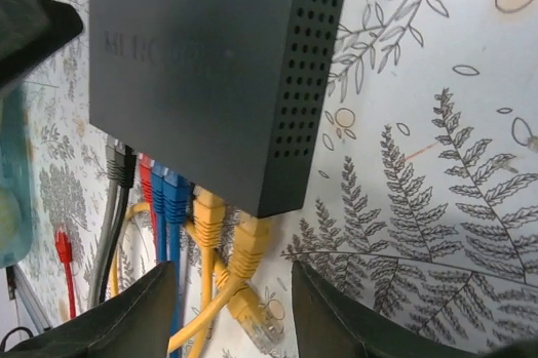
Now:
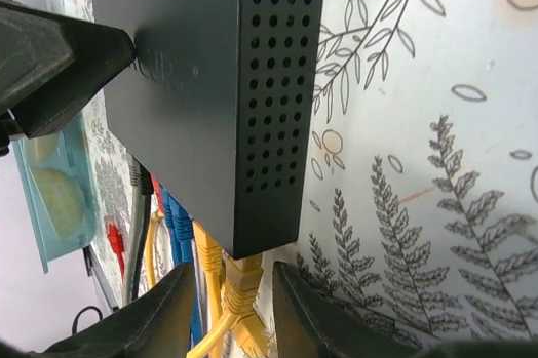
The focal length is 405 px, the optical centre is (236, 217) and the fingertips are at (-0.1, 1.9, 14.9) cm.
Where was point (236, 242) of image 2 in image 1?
[261, 201]
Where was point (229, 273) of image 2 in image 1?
[238, 241]
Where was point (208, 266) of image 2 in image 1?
[207, 242]
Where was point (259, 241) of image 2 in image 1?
[278, 203]
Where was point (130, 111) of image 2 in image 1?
[132, 101]
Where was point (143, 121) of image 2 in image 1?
[148, 110]
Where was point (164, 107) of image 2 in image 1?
[181, 92]
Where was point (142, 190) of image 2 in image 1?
[122, 183]
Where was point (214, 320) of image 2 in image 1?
[204, 302]
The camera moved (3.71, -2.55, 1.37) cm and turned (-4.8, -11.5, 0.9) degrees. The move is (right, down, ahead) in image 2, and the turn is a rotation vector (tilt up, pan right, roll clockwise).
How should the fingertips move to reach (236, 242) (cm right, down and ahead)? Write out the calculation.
Match in image 1: (261, 201)
Lens distortion: small
With the camera's turn undone = (261, 201) rotated by (4.8, 11.5, -0.9) degrees = (345, 165)
Shift in x = 345 − 236 = 109 px
Pixels from centre = 345 − 236 = 109 px
Depth = (focal length × move right − pixels from centre × move ahead) ÷ shift = (405 × 3.71 − 109 × 1.37) ÷ 109 = (1502.55 − 149.33) ÷ 109 = 1353.22 ÷ 109 = 12.4 cm
Right of the camera = (x − centre x) × depth ÷ focal length = (236 − 236) × 12.4 ÷ 405 = 0.0 cm
Down from the camera = (y − centre y) × depth ÷ focal length = (242 − 217) × 12.4 ÷ 405 = 0.8 cm
From the fingertips = (right, down, depth) − fingertips = (0.0, 0.8, 12.4) − (-0.1, 1.9, 14.9) = (0.1, -1.1, -2.5) cm
Would the fingertips close on that exact spot? no
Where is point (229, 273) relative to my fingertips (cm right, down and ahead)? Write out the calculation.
Match in image 1: (238, 241)
Lens distortion: small
With the camera's turn undone = (238, 241) rotated by (4.8, 11.5, -0.9) degrees = (321, 206)
Shift in x = 321 − 229 = 92 px
Pixels from centre = 321 − 236 = 85 px
Depth = (focal length × move right − pixels from centre × move ahead) ÷ shift = (405 × 3.71 − 85 × 1.37) ÷ 92 = (1502.55 − 116.45) ÷ 92 = 1386.1 ÷ 92 = 15.1 cm
Right of the camera = (x − centre x) × depth ÷ focal length = (229 − 236) × 15.1 ÷ 405 = -0.3 cm
Down from the camera = (y − centre y) × depth ÷ focal length = (273 − 217) × 15.1 ÷ 405 = 2.1 cm
From the fingertips = (right, down, depth) − fingertips = (-0.3, 2.1, 15.1) − (-0.1, 1.9, 14.9) = (-0.2, 0.2, 0.2) cm
Would the fingertips close on that exact spot? yes
